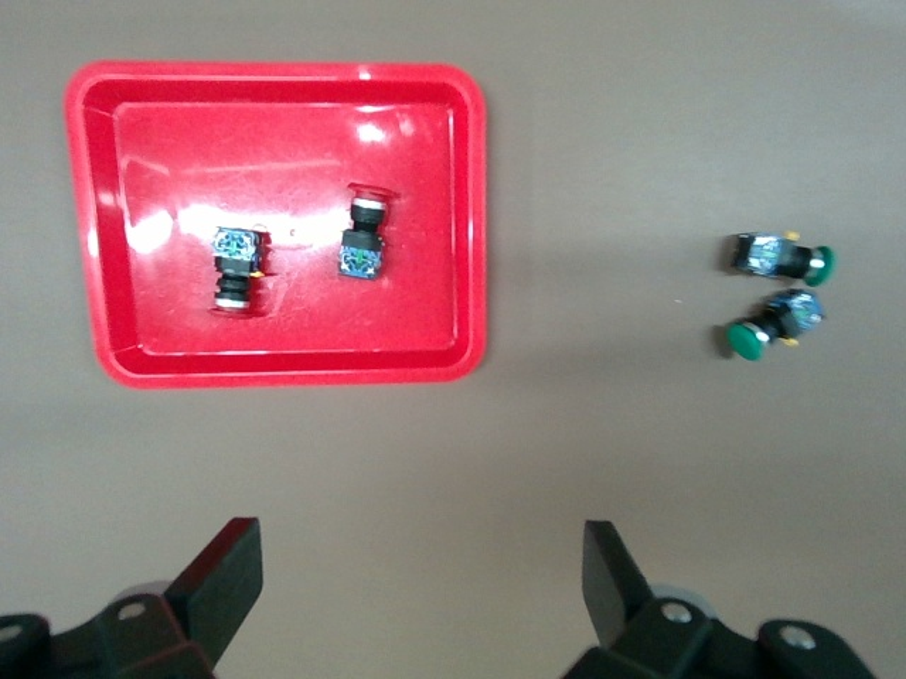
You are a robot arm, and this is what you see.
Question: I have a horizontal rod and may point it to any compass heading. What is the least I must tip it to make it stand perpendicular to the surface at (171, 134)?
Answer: approximately 89 deg

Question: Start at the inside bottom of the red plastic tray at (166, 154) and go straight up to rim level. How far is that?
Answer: approximately 2.7 centimeters

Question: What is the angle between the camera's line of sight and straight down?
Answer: approximately 10 deg

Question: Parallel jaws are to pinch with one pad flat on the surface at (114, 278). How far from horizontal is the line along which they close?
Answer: approximately 24 deg

